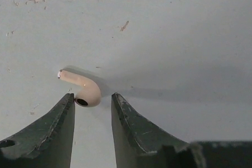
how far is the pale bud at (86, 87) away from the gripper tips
10 millimeters

